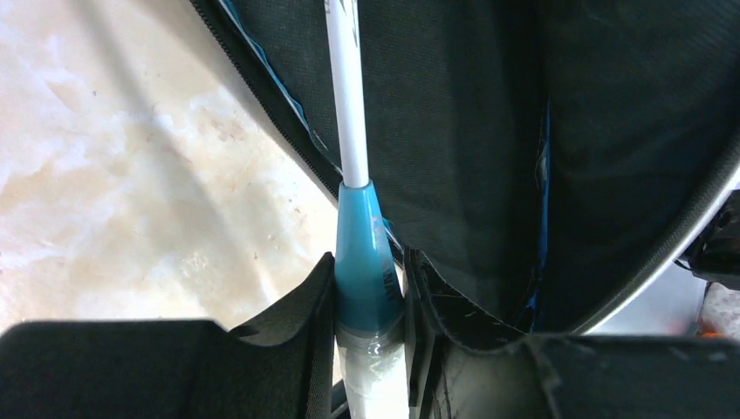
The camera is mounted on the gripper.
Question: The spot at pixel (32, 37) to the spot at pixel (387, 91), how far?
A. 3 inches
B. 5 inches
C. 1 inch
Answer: B

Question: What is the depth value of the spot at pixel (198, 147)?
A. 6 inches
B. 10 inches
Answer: A

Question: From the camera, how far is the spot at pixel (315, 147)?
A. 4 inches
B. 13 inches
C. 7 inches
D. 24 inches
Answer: C

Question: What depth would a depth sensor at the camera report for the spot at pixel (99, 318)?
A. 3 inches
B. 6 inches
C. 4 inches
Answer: B

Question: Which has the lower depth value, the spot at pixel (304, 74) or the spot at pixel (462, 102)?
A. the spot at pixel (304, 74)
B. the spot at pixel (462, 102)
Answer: A

